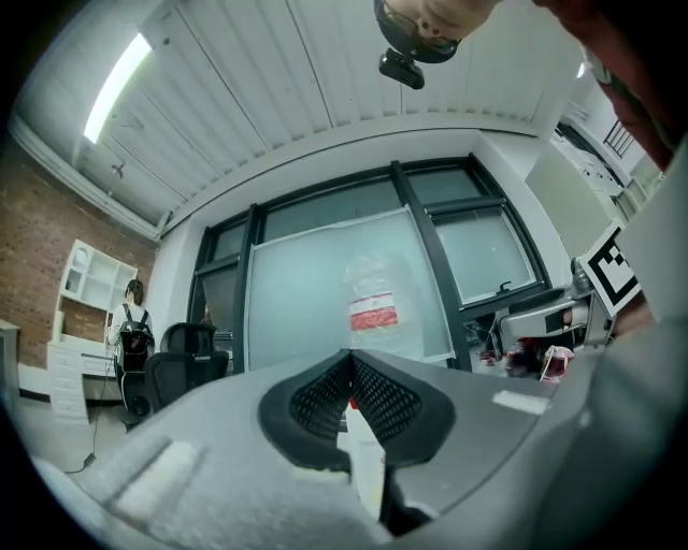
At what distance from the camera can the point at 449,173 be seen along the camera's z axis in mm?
1456

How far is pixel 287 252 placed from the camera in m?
1.451

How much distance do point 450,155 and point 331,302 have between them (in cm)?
195.2

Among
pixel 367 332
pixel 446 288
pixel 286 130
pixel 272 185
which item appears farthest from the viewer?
pixel 272 185

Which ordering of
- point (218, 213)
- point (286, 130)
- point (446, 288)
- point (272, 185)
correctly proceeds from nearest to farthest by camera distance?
1. point (446, 288)
2. point (286, 130)
3. point (272, 185)
4. point (218, 213)

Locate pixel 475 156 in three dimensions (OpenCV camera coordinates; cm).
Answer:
(142.1, -127.1, 124.8)

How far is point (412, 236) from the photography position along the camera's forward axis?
1235mm

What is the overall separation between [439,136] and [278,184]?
171.0 cm

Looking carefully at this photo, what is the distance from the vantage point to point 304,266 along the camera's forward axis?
53.56 inches

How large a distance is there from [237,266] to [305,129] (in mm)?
1575

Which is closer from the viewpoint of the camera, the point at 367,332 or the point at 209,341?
the point at 367,332

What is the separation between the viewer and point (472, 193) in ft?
4.357

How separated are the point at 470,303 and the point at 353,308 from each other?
888 mm

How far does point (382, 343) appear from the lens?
0.455m

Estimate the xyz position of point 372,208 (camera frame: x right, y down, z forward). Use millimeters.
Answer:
(267, -627, 1521)

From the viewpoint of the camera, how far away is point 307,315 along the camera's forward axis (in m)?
1.217

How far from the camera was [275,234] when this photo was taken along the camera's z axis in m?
1.698

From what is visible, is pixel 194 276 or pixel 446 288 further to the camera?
pixel 194 276

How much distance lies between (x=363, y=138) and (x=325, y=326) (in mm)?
1688

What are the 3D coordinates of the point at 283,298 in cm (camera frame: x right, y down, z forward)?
(-52.4, 21.7, 131.1)

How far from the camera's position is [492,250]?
1.031m

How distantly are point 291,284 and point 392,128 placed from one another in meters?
1.722

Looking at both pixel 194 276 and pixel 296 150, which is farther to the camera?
pixel 194 276
